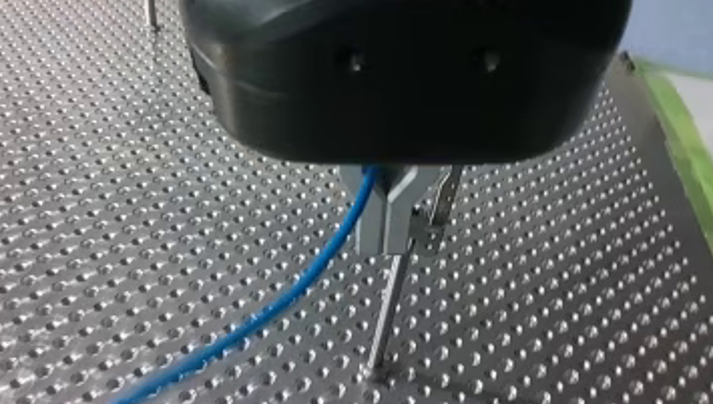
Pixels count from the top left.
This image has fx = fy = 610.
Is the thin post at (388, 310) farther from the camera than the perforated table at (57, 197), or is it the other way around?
The perforated table
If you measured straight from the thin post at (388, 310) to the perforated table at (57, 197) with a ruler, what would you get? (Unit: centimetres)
26.9 centimeters
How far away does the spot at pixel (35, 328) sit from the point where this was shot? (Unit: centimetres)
35.0 centimeters
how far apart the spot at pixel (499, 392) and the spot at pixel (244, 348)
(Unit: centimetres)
15.2 centimeters
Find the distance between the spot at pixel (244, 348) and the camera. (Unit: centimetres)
36.0 centimeters
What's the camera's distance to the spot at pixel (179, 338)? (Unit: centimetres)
35.8 centimeters
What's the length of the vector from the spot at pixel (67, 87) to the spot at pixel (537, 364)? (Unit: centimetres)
46.3 centimeters
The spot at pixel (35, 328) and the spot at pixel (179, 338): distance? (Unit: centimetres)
8.3 centimeters
